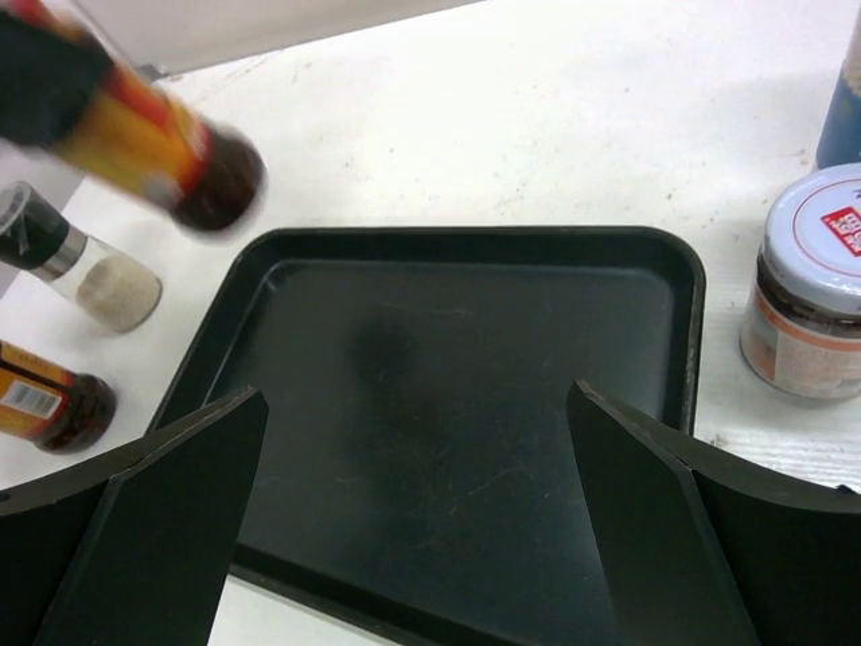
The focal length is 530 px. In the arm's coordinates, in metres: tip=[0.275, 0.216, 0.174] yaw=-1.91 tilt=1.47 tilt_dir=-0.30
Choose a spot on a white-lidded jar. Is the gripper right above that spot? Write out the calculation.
White-lidded jar: at (802, 316)
Where the gripper would land: (538, 521)
Gap right in the image ~ 0.123 m
Gap up in the image ~ 0.047 m
Image right, in the arm's axes = (cos(yaw), sin(yaw)) = (cos(-1.91), sin(-1.91)) = (-0.333, -0.943)
Image up, in the arm's axes = (-sin(yaw), cos(yaw)) = (0.943, -0.333)
Move = gap right * image right + gap up * image up = 0.123 * (-0.333, -0.943) + 0.047 * (0.943, -0.333) = (0.003, -0.132) m
Target = tip + move = (0.275, 0.216) + (0.003, -0.132) = (0.278, 0.084) m
Distance to move = sqrt(0.003**2 + (-0.132)**2) = 0.132 m
Lined up (within 0.02 m)? 0.132 >= 0.02, so no
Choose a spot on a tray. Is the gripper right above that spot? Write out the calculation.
Tray: at (413, 357)
Where the gripper would land: (538, 521)
Gap right in the image ~ -0.069 m
Gap up in the image ~ 0.110 m
Image right, in the arm's axes = (cos(yaw), sin(yaw)) = (cos(-1.91), sin(-1.91)) = (-0.333, -0.943)
Image up, in the arm's axes = (-sin(yaw), cos(yaw)) = (0.943, -0.333)
Move = gap right * image right + gap up * image up = -0.069 * (-0.333, -0.943) + 0.110 * (0.943, -0.333) = (0.127, 0.028) m
Target = tip + move = (0.275, 0.216) + (0.127, 0.028) = (0.402, 0.244) m
Distance to move = sqrt(0.127**2 + 0.028**2) = 0.130 m
Lined up (within 0.02 m)? 0.130 >= 0.02, so no
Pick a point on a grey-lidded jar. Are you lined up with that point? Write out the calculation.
Grey-lidded jar: at (82, 268)
Where the gripper would land: (538, 521)
Gap right in the image ~ -0.328 m
Gap up in the image ~ 0.211 m
Image right, in the arm's axes = (cos(yaw), sin(yaw)) = (cos(-1.91), sin(-1.91)) = (-0.333, -0.943)
Image up, in the arm's axes = (-sin(yaw), cos(yaw)) = (0.943, -0.333)
Move = gap right * image right + gap up * image up = -0.328 * (-0.333, -0.943) + 0.211 * (0.943, -0.333) = (0.308, 0.239) m
Target = tip + move = (0.275, 0.216) + (0.308, 0.239) = (0.583, 0.455) m
Distance to move = sqrt(0.308**2 + 0.239**2) = 0.390 m
Lined up (within 0.02 m)? 0.390 >= 0.02, so no
